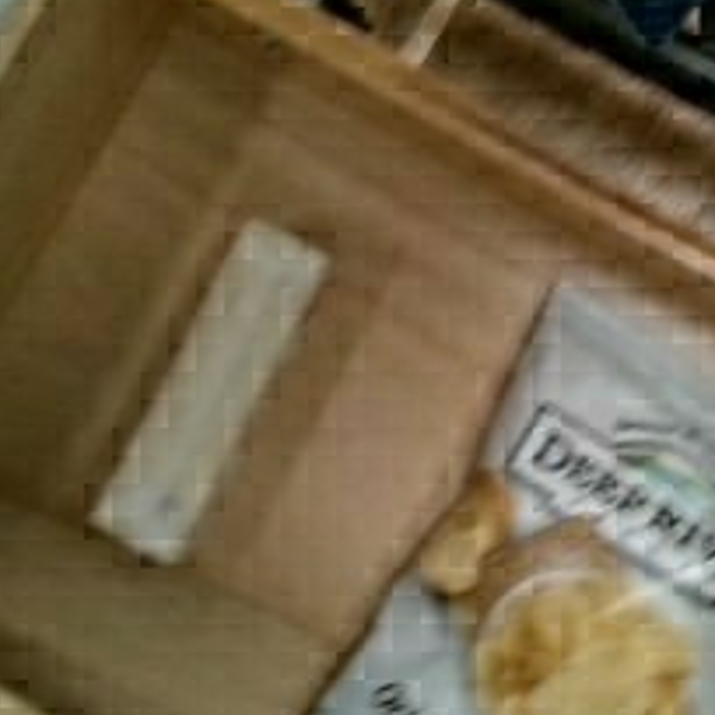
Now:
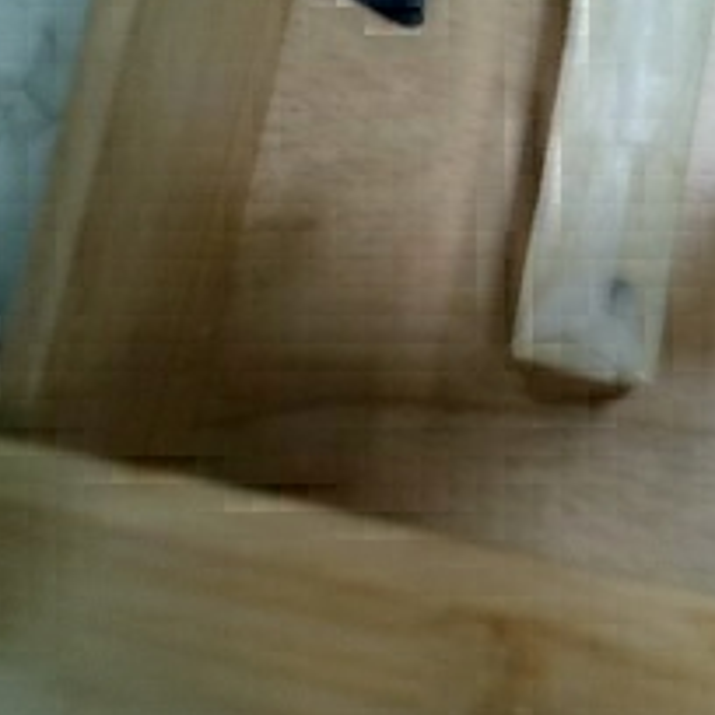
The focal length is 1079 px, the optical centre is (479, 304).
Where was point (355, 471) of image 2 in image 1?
[3, 546]
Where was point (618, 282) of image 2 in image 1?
[168, 500]
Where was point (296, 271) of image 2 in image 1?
[7, 407]
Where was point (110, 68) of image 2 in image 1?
out of view
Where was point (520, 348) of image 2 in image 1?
[99, 520]
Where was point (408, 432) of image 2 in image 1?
[44, 533]
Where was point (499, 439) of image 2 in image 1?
[99, 555]
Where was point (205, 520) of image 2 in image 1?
out of view
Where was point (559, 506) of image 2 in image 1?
[121, 608]
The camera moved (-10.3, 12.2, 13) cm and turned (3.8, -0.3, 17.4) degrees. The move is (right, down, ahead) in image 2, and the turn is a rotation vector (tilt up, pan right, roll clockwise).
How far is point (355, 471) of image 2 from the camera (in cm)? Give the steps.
Same point in image 1: (3, 546)
Lens distortion: small
With the camera's turn undone = (3, 546) rotated by (-3.8, 0.3, -17.4) degrees = (106, 755)
Parallax in y = 755 − 471 = 284 px
Pixels from centre = 755 − 304 = 451 px
Depth = (focal length × move down − pixels from centre × move ahead) / parallax = (1079 × 12.2 − 451 × 13) / 284 = (13163.8 − 5863) / 284 = 7300.8 / 284 = 25.7 cm
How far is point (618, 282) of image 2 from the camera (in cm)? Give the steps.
Same point in image 1: (168, 500)
Lens distortion: small
With the camera's turn undone = (168, 500) rotated by (-3.8, 0.3, -17.4) degrees = (254, 659)
Parallax in y = 659 − 282 = 377 px
Pixels from centre = 659 − 304 = 355 px
Depth = (focal length × move down − pixels from centre × move ahead) / parallax = (1079 × 12.2 − 355 × 13) / 377 = (13163.8 − 4615) / 377 = 8548.8 / 377 = 22.7 cm
